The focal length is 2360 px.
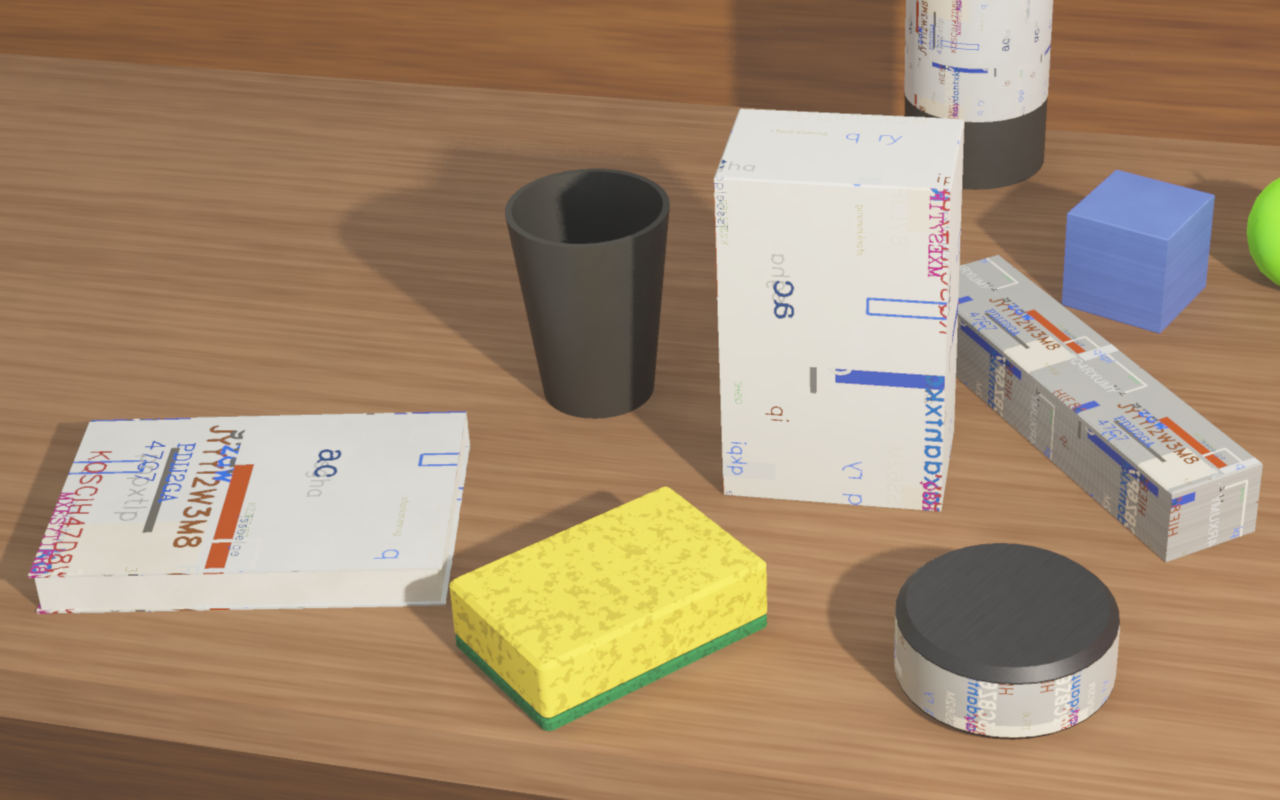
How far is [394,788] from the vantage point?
1.939 m

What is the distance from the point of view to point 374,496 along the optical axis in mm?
1005

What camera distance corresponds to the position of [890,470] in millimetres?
1003

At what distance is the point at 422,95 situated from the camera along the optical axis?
138.1cm

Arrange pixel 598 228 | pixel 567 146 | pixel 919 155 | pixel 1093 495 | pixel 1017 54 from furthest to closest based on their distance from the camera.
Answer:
pixel 567 146
pixel 1017 54
pixel 598 228
pixel 1093 495
pixel 919 155

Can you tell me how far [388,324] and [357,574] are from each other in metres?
0.225

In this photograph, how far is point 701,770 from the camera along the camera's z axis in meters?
0.885

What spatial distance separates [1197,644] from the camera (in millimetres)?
929

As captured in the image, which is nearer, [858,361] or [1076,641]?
[1076,641]

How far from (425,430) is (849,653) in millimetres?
228

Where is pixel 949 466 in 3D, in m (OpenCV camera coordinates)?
(0.136, 0.029, 1.039)

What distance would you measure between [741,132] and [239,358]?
303mm

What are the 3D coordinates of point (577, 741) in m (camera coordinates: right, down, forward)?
(-0.024, 0.130, 0.897)

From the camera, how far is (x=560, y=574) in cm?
93.1

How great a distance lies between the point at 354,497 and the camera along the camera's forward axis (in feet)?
3.298

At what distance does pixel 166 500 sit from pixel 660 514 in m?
0.217

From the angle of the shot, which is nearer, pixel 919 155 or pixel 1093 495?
pixel 919 155
